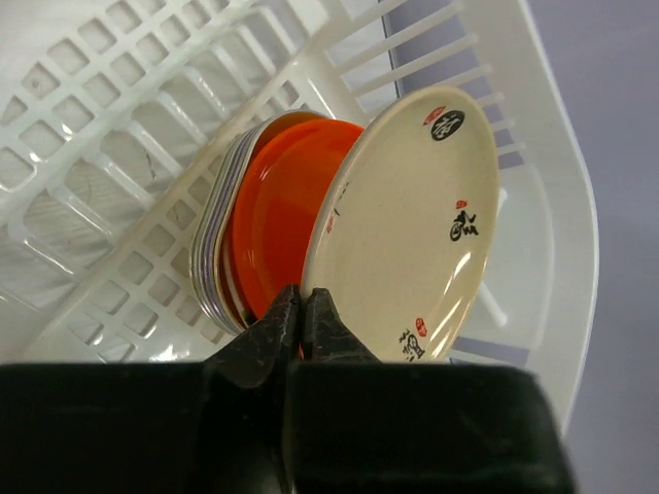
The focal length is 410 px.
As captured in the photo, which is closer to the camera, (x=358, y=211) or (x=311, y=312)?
(x=311, y=312)

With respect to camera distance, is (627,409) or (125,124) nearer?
(125,124)

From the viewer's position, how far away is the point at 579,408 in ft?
1.467

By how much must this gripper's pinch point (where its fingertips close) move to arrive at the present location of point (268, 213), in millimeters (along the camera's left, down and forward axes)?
(22, -36, 61)

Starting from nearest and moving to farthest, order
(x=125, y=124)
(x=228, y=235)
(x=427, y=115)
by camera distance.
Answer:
(x=427, y=115) → (x=228, y=235) → (x=125, y=124)

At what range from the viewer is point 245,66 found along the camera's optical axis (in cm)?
28.7

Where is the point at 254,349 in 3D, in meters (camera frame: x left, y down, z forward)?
(0.015, 0.022, 0.089)

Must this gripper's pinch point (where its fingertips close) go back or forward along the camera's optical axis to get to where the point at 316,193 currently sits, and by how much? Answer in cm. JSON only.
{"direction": "forward", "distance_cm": 6.8}

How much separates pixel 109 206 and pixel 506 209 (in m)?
0.295

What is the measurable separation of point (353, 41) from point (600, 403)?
0.443m

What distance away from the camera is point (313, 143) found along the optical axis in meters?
0.224

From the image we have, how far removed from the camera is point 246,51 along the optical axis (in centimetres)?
28.4

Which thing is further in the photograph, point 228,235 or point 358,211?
point 228,235

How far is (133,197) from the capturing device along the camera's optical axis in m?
0.232

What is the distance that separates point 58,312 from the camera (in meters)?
0.210

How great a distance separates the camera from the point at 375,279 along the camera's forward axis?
0.615 ft

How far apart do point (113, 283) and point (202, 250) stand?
5.9cm

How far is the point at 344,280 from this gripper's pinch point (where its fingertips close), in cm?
2.6

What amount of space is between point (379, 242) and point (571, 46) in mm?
320

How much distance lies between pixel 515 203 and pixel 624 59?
0.154 m

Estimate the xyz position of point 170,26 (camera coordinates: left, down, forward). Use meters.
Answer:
(0.095, -0.140, 0.250)

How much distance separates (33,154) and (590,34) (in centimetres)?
43.0

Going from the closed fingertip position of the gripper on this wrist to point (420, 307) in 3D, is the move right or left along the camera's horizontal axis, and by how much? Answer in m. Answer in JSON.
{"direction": "right", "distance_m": 0.058}

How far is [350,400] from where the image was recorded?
0.108 feet

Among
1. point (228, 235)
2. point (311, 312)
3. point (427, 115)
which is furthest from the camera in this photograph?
point (228, 235)

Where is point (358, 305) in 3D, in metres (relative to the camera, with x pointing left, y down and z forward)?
(-0.017, 0.024, 0.182)

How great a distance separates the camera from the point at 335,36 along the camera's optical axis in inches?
11.67
